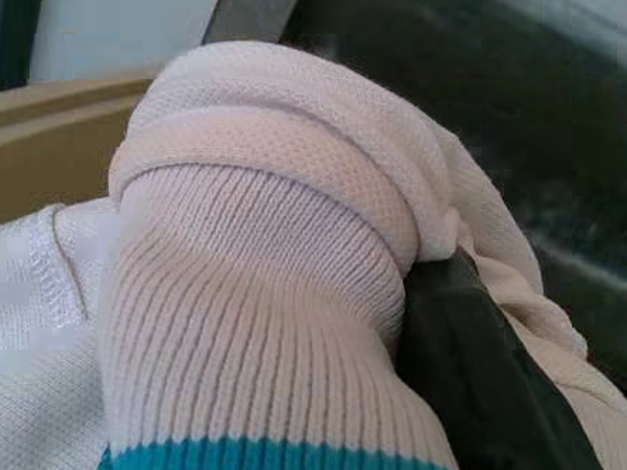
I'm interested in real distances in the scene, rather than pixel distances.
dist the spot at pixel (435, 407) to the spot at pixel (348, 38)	30 centimeters
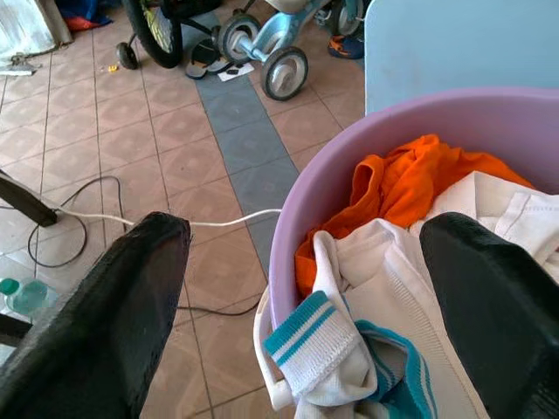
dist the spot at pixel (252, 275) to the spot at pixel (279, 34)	80 centimeters
